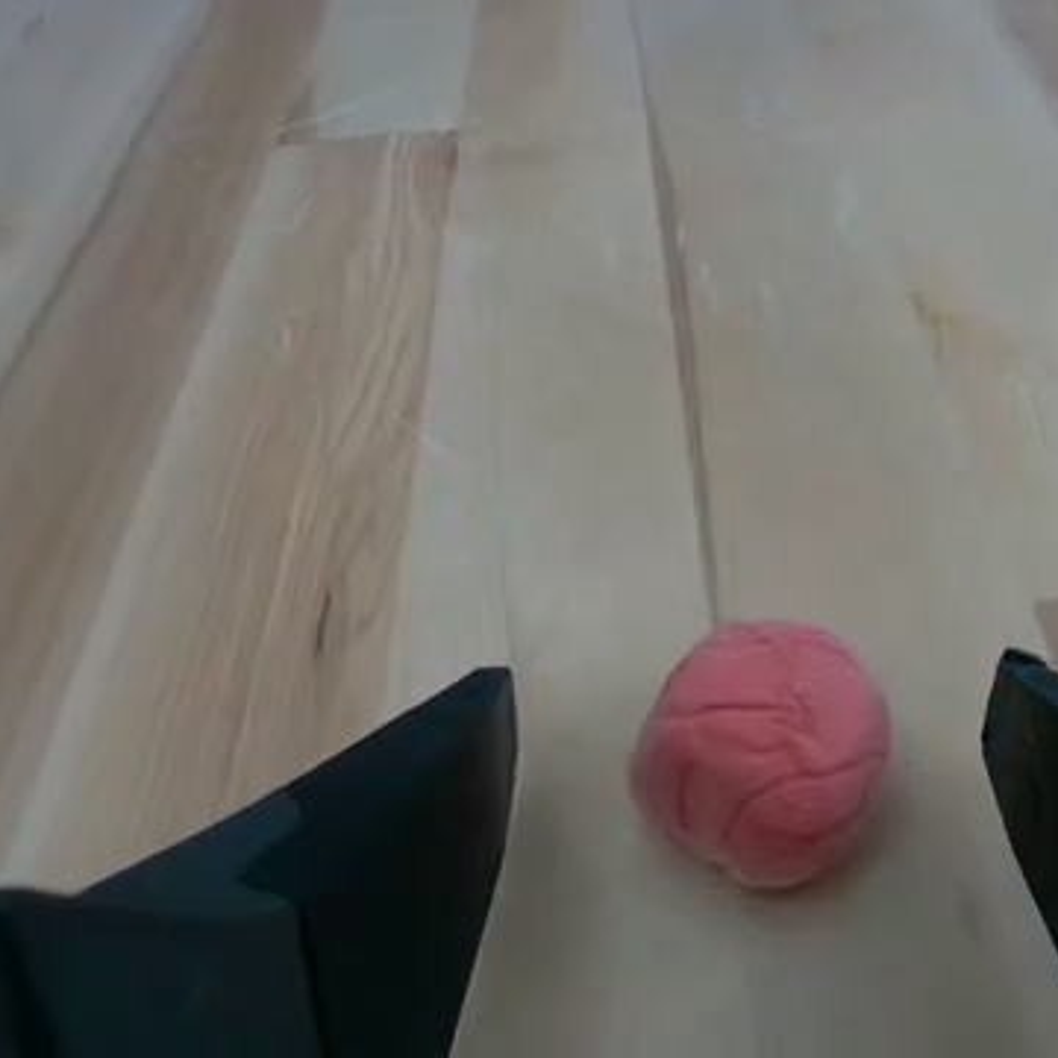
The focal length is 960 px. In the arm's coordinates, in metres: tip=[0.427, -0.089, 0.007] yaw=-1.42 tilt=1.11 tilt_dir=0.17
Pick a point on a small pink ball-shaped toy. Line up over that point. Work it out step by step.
Small pink ball-shaped toy: pixel (765, 750)
Where the gripper would land: (744, 704)
Gap right in the picture ≈ 0.001 m
Gap up in the picture ≈ -0.009 m
Picture right, in the arm's axes = (cos(yaw), sin(yaw)) = (cos(-1.42), sin(-1.42)) = (0.150, -0.989)
Picture up, in the arm's axes = (-sin(yaw), cos(yaw)) = (0.989, 0.150)
Move = gap right × picture right + gap up × picture up = 0.001 × (0.150, -0.989) + (-0.009) × (0.989, 0.150) = (-0.009, -0.002) m
Goal = tip + move = (0.427, -0.089) + (-0.009, -0.002) = (0.418, -0.091) m
Length of the move = √((-0.009)² + (-0.002)²) = 0.009 m
Lined up to begin with (within 0.02 m)? 0.009 < 0.02, so yes
